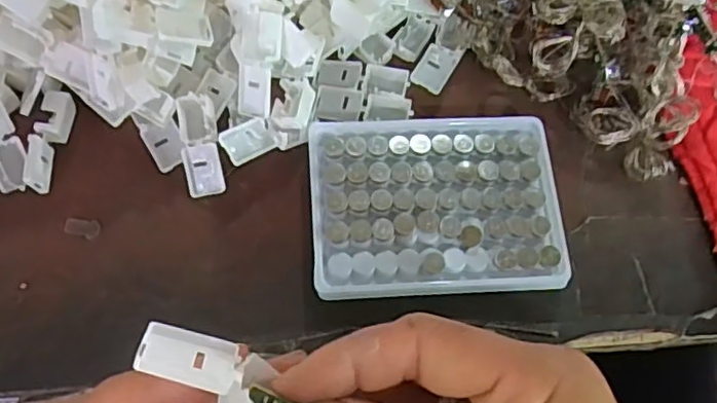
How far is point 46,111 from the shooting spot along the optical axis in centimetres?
34.2

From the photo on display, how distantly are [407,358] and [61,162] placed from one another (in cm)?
25.1

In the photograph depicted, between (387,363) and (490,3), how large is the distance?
260mm

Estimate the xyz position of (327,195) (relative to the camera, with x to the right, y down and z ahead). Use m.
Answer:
(-0.017, -0.003, 0.334)

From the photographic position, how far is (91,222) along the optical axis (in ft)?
1.101

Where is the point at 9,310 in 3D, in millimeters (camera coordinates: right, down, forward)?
(-175, 55, 317)

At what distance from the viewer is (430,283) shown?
12.63 inches

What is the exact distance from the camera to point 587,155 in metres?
0.368

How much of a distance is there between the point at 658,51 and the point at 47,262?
350mm

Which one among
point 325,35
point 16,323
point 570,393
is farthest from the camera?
point 325,35

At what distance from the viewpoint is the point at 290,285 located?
33.0cm

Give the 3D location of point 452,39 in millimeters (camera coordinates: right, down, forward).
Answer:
(57, -99, 385)

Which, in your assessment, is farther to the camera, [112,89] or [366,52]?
[366,52]

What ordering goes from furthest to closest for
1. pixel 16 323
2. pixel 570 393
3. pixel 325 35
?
pixel 325 35 → pixel 16 323 → pixel 570 393

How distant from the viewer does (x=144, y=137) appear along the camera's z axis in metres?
0.345

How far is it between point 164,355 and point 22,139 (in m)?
0.208

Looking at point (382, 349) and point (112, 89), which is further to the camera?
point (112, 89)

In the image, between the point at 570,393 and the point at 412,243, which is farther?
the point at 412,243

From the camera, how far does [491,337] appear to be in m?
0.178

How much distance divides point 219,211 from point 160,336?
16.0 cm

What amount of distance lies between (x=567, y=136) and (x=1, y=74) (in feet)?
1.037

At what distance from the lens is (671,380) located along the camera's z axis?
44.8 cm

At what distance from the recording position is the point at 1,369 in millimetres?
305
